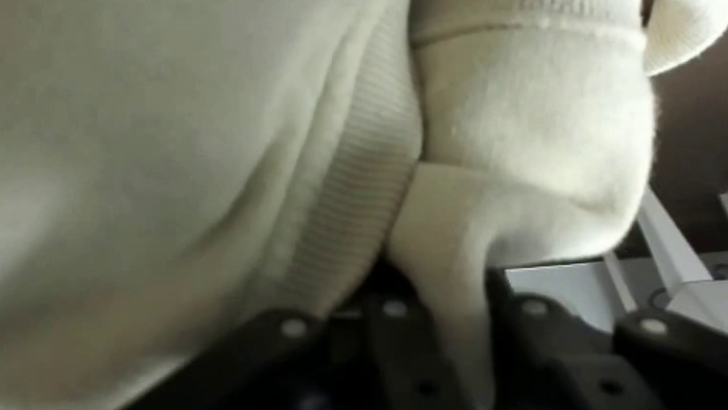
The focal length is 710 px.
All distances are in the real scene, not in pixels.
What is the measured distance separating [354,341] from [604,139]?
65 millimetres

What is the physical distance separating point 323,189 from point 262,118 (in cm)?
1.9

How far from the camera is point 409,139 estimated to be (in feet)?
0.471

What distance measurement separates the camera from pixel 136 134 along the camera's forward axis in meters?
0.126

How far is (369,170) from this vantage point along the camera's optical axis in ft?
0.461

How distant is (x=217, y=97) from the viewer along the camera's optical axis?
127mm

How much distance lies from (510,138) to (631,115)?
2.5 cm

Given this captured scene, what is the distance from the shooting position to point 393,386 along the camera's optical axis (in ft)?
0.325

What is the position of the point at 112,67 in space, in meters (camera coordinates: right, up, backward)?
(-0.044, 0.024, -0.122)

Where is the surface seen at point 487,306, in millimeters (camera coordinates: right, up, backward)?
(22, -19, -135)

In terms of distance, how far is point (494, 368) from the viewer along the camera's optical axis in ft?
0.433

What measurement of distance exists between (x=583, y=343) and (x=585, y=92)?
51 mm

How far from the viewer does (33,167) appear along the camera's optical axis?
0.406 ft

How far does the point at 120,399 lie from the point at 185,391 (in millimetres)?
39

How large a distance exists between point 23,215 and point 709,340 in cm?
12.0

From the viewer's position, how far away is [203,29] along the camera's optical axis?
124 millimetres

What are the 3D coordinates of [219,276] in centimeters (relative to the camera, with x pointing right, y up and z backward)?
(-2.8, -1.4, -13.4)

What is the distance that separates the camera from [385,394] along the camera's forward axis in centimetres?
9.7
